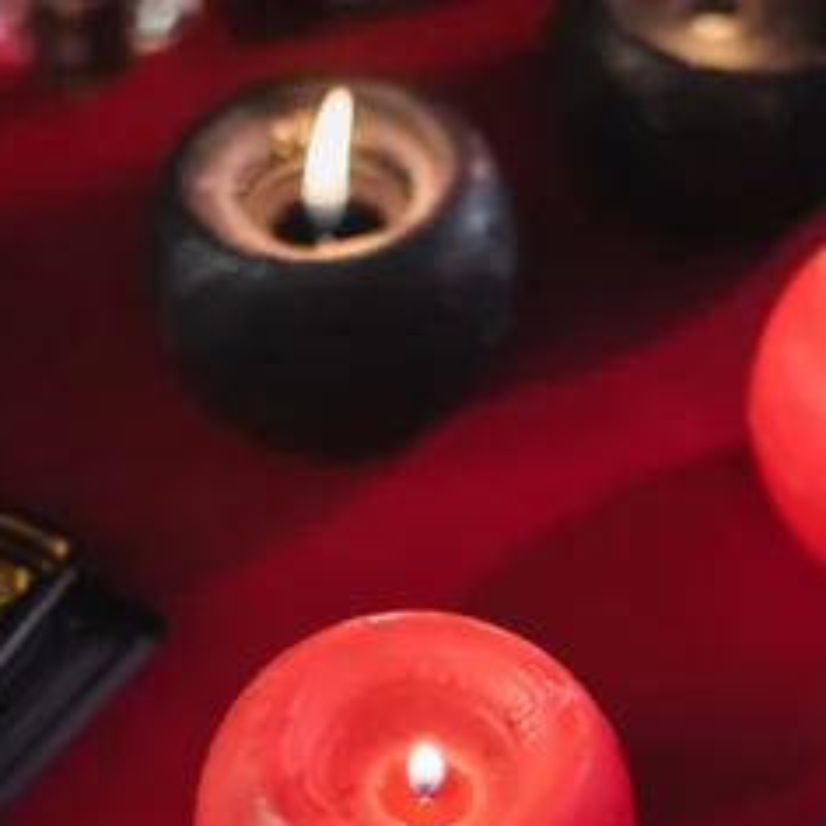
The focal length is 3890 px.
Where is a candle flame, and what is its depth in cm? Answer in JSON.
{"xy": [330, 162], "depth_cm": 75.2}
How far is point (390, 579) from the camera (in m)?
0.76
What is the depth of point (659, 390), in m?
0.79
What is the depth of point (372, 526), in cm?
76.8
